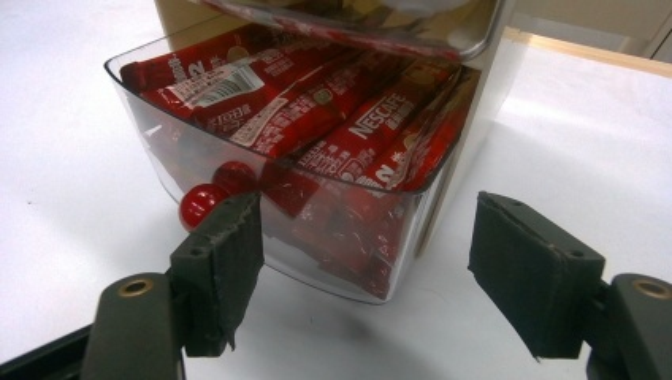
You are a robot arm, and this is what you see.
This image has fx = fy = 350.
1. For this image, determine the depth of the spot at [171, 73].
About 5.3 inches.
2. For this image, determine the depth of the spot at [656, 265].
About 6.5 inches.
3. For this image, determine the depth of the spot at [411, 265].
About 6.3 inches.
